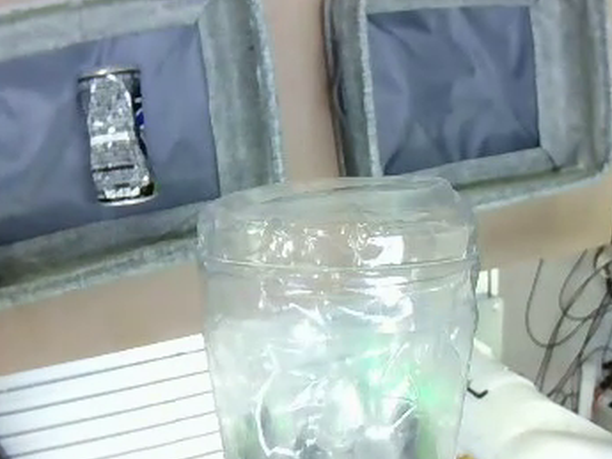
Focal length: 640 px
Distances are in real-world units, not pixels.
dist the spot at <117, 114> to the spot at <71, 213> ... 11 centimetres
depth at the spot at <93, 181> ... 54 centimetres
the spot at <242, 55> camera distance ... 54 centimetres
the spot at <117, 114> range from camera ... 49 centimetres
